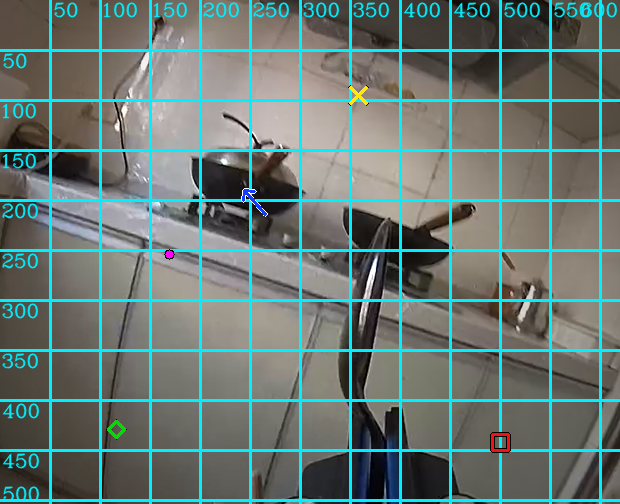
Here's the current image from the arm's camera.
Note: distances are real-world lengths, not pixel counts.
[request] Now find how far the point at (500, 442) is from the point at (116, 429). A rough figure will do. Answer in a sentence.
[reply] Going straight from the point at (116, 429) to the point at (500, 442) covers 91 cm.
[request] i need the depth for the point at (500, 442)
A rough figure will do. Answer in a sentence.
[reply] Relative to the camera, the point at (500, 442) sits at a depth of 91 cm.
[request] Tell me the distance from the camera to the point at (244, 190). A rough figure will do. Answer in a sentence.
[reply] The point at (244, 190) sits 105 cm from the camera.
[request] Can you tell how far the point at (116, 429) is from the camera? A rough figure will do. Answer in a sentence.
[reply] From the look of it, the point at (116, 429) is 89 cm from the camera.
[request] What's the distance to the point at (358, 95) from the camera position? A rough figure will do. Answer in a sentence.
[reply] In camera coordinates, the point at (358, 95) has a depth of 141 cm.
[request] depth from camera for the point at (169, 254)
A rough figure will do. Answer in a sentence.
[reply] Relative to the camera, the point at (169, 254) sits at a depth of 87 cm.
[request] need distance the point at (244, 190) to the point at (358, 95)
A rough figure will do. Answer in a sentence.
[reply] The distance of the point at (244, 190) from the point at (358, 95) is about 60 cm.
